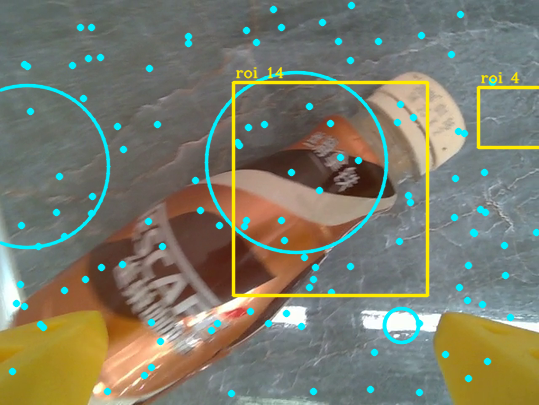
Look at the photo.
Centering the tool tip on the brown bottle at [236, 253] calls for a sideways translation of 9 mm to the left.
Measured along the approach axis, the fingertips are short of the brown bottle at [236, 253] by 7 mm.
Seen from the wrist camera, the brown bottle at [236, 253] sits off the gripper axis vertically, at 20 mm up.
